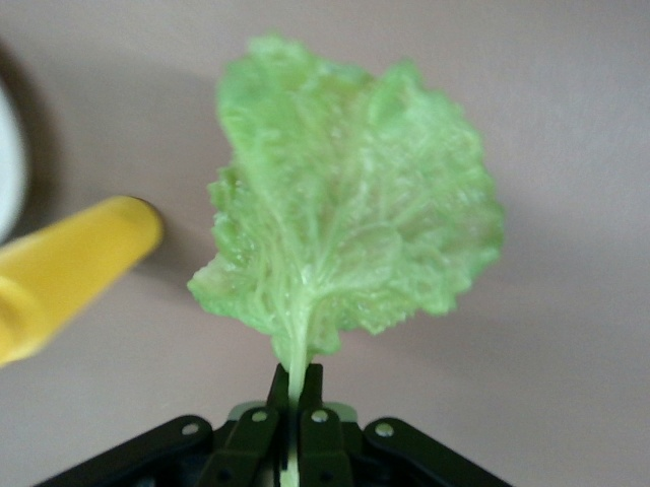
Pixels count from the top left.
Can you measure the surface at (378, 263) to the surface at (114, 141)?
20.6 cm

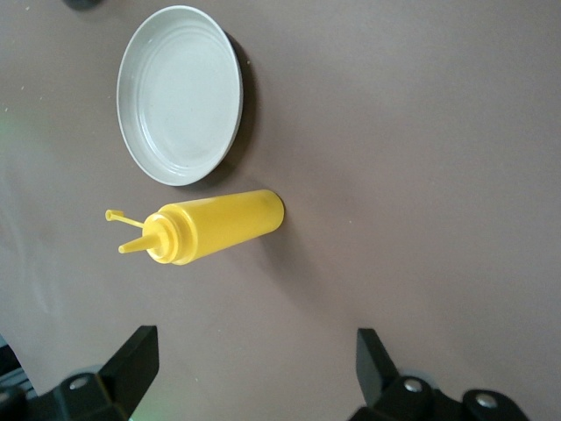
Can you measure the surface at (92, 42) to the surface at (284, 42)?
32.3 cm

